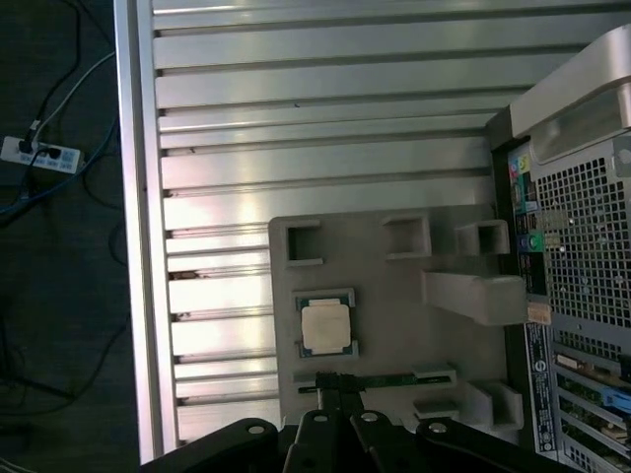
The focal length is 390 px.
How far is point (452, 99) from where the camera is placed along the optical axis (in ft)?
1.263

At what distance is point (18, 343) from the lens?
116.7 cm

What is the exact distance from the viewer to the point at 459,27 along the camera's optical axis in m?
0.388

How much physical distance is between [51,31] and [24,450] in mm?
1291

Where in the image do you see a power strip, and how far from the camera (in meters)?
(42, 159), 1.167 meters

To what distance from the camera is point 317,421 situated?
0.109 metres

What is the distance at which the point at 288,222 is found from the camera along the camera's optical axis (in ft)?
1.088

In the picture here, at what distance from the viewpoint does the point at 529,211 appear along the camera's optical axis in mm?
338

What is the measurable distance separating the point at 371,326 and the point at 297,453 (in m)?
0.284

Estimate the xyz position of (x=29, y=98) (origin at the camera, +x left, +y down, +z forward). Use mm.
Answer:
(886, -444, 1193)

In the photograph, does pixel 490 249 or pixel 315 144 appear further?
pixel 315 144

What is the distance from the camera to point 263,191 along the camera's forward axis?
37.5cm

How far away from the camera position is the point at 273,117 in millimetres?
380

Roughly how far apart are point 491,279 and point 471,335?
0.156 metres

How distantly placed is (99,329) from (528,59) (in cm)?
125.1

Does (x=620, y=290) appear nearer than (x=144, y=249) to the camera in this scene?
Yes

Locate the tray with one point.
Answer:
(394,286)

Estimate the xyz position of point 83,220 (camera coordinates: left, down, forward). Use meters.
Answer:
(0.706, -0.064, 1.176)

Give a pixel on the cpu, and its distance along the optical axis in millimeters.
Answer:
(323, 325), 351 millimeters
